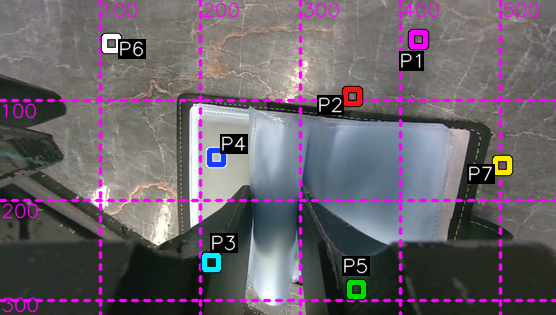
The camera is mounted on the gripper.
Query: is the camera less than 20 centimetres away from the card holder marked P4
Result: Yes
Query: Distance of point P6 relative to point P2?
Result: Around 15.6 centimetres
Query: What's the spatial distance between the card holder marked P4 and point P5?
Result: Around 13.4 centimetres
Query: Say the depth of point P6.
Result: Around 18.0 centimetres
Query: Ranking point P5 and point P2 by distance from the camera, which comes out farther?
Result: Point P2
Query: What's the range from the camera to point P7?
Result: Around 12.1 centimetres
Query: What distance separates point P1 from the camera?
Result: Around 12.1 centimetres
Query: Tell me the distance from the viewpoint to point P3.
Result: Around 5.4 centimetres
